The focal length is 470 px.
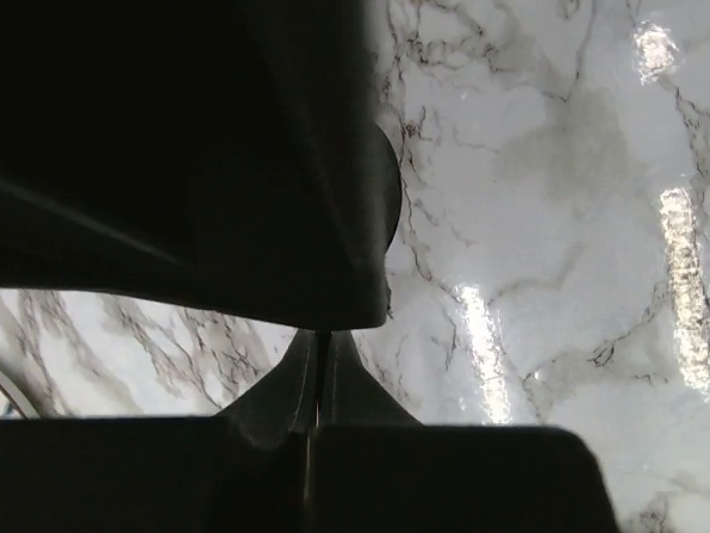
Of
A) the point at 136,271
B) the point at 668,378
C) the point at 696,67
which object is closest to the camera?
the point at 136,271

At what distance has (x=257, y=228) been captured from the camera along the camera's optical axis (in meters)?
0.051

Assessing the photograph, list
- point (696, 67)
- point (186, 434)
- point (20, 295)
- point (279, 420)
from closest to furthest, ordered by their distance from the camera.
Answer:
point (186, 434)
point (279, 420)
point (696, 67)
point (20, 295)

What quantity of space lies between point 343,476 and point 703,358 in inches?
9.21

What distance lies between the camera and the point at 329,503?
0.031 meters

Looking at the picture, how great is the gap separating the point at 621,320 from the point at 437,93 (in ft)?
0.432

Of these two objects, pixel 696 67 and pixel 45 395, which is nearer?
pixel 696 67

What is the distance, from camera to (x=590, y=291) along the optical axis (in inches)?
8.35

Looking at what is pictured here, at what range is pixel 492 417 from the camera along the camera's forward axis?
0.792ft

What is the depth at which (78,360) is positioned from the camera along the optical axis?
1.065 ft

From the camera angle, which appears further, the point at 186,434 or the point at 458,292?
the point at 458,292

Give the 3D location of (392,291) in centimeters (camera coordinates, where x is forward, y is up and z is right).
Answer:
(24.1, -1.3, 1.9)

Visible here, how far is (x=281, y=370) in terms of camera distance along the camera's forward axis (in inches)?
4.07

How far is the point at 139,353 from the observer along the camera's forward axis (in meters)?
0.305

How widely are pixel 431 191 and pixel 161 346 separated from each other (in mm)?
198

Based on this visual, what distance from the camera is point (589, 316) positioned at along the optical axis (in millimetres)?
215

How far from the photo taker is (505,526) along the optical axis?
29 mm

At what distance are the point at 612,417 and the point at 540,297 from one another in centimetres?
6.9

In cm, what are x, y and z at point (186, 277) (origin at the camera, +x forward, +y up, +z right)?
(5.6, -0.1, -2.1)

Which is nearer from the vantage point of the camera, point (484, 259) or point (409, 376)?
point (484, 259)

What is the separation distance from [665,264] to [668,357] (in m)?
0.043

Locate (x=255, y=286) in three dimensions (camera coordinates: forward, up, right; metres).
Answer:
(0.061, -0.003, -0.013)

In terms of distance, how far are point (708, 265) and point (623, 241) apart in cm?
3.4
